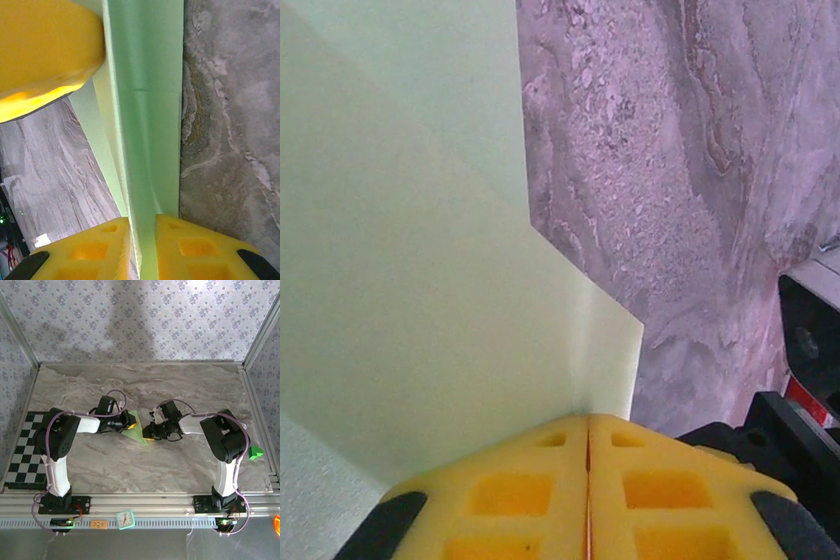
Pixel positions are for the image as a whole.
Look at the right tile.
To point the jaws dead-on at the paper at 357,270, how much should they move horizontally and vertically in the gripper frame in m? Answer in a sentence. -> The end effector points straight at the paper at 357,270 after shifting 0.030 m to the left and 0.042 m up.
